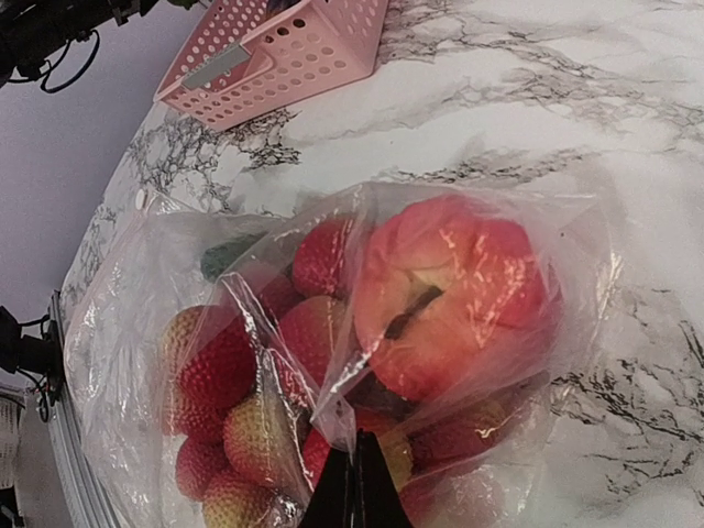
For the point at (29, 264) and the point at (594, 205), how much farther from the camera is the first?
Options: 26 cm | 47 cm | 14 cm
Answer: 47 cm
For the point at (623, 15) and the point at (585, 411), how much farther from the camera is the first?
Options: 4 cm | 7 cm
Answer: 4 cm
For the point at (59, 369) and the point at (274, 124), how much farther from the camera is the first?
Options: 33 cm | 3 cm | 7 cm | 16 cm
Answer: 16 cm
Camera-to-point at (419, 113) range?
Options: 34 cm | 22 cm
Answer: 22 cm
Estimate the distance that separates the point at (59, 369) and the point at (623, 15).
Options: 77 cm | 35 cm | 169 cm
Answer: 77 cm
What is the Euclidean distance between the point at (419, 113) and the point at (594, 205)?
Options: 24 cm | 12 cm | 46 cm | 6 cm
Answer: 12 cm
